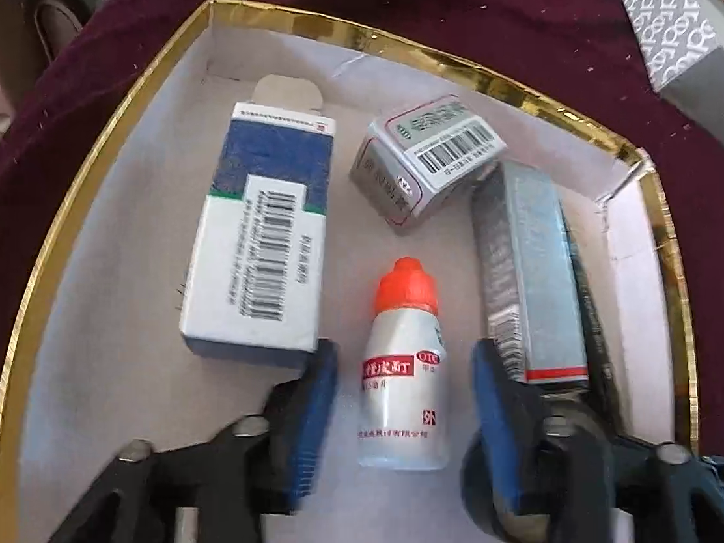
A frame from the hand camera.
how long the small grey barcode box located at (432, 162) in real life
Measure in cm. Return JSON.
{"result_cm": 5.3}
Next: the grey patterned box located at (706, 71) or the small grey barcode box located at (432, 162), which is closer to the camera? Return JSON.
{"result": "small grey barcode box"}
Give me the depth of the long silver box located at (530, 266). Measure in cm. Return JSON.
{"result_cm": 13.4}
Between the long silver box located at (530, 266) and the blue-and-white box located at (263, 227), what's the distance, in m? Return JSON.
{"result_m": 0.089}
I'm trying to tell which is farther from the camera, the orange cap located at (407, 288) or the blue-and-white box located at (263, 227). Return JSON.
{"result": "orange cap"}
